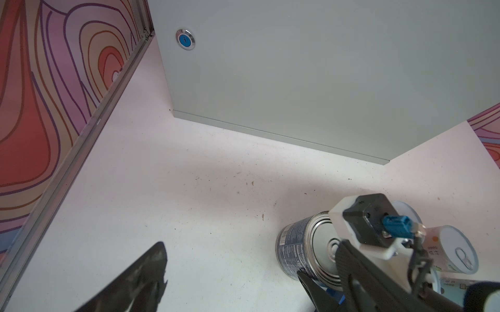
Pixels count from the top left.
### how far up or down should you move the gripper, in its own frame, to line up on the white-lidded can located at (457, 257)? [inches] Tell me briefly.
Go 8.2 inches down.

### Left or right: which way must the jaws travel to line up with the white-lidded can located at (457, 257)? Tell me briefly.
Should be right.

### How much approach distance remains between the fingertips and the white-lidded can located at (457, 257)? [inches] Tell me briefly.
The white-lidded can located at (457, 257) is 5.3 inches ahead.

